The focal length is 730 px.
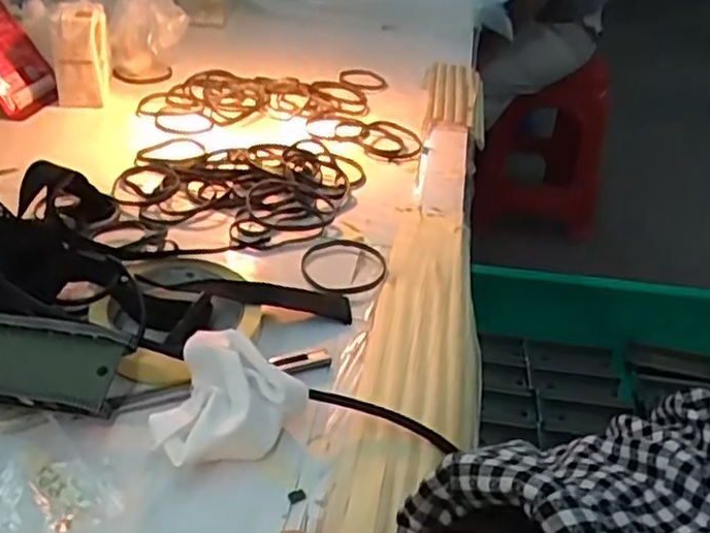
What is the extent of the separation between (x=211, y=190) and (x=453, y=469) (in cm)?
37.1

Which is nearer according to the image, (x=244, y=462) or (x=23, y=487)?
(x=23, y=487)

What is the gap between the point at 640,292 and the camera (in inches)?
32.22

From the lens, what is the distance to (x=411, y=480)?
0.359m

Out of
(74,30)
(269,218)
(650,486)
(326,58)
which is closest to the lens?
(650,486)

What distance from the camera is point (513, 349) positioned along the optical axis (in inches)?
32.04

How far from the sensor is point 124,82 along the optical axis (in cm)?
78.0

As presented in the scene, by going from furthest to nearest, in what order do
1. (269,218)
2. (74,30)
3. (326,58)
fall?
(326,58) > (74,30) > (269,218)

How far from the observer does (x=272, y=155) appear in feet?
2.048

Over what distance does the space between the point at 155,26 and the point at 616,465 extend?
64.7cm

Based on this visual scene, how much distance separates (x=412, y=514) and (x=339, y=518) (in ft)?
0.225

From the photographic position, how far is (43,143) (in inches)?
25.44

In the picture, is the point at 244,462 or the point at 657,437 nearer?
the point at 657,437

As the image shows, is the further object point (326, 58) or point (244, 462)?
point (326, 58)

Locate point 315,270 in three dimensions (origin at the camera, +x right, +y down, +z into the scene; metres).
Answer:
(-0.028, 0.003, 0.510)

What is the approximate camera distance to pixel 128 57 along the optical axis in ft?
2.625

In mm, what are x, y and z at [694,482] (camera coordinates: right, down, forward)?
(138, 88, 300)

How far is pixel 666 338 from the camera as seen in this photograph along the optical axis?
82.2 centimetres

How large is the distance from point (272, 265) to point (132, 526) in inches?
8.25

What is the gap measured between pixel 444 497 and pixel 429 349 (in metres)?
0.170

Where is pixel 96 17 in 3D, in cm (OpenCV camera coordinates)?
(-24.5, -23.6, 69.2)

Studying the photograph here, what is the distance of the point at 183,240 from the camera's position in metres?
0.531

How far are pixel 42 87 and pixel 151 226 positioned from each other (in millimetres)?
272
